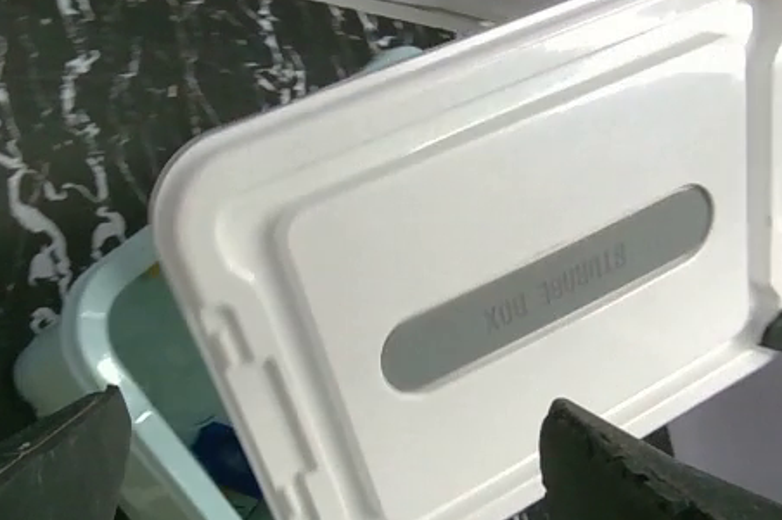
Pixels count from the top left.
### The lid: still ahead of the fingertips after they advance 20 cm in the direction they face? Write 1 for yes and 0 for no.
0

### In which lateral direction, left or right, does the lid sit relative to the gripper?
That's right.

